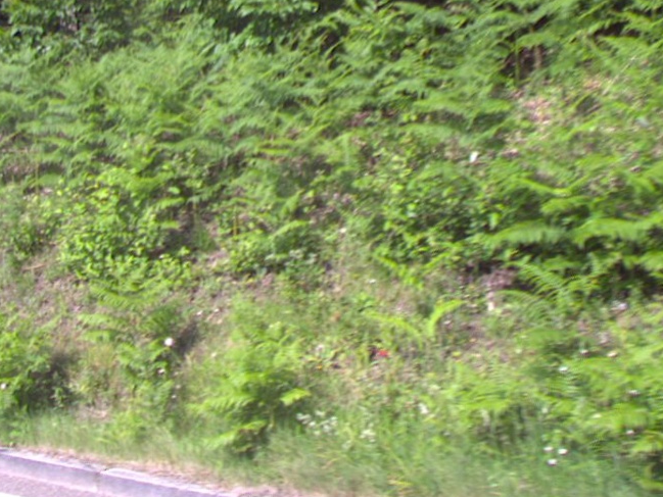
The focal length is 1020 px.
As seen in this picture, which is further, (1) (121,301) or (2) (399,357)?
(1) (121,301)

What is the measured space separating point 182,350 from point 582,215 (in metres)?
2.69

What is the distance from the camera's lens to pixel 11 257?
8335mm

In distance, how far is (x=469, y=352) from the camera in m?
6.34

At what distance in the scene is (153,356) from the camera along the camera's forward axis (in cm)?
692

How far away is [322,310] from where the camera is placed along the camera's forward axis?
6.85 metres

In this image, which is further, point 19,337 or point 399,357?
point 19,337

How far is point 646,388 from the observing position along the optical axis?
217 inches

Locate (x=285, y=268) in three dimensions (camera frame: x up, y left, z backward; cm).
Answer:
(-14, 33, -714)

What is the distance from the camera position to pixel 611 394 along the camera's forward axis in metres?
5.59

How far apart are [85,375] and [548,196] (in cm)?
340

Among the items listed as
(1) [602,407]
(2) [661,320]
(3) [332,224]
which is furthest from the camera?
(3) [332,224]

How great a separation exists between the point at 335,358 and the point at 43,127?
4710 millimetres

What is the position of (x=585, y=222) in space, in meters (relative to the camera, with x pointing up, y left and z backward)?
(0.15, -1.42, -6.49)

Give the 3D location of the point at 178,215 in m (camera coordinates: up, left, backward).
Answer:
(0.24, 1.16, -7.73)

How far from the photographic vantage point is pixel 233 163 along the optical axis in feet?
25.6

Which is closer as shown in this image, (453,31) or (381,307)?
(381,307)

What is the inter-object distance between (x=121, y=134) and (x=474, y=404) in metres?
4.37

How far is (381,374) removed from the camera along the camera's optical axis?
6438mm

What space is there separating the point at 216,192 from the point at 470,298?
6.83 ft

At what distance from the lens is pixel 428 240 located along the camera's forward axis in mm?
6946

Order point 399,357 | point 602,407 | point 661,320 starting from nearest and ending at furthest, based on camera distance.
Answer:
point 602,407 → point 661,320 → point 399,357

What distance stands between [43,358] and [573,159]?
3842 mm
